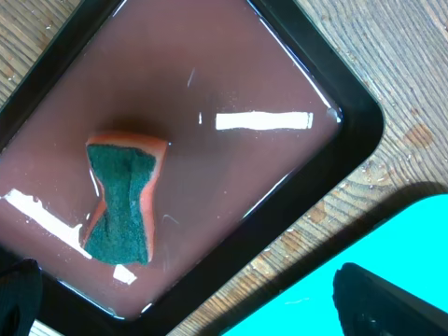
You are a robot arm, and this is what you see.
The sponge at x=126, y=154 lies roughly 11 cm from the fingertips.
